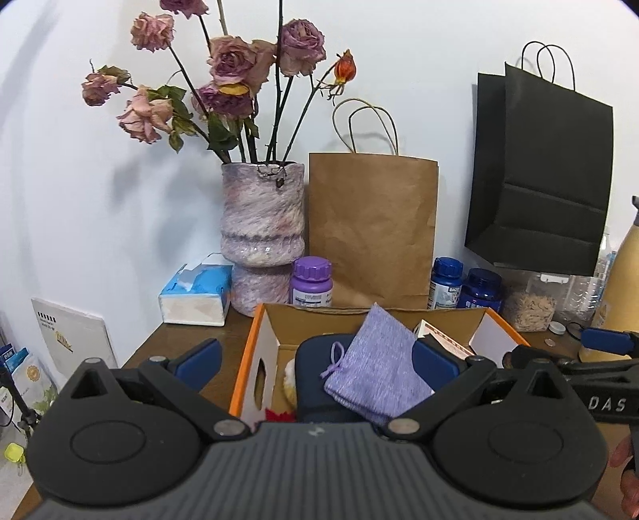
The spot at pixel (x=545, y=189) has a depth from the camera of 35.6 centimeters.
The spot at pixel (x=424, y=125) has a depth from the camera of 44.6 centimeters.
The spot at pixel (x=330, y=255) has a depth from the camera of 47.5 centimeters.
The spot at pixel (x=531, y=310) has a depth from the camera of 42.8 centimeters.
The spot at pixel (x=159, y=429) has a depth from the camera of 5.2 centimeters.
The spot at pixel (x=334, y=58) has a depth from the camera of 41.6 centimeters.
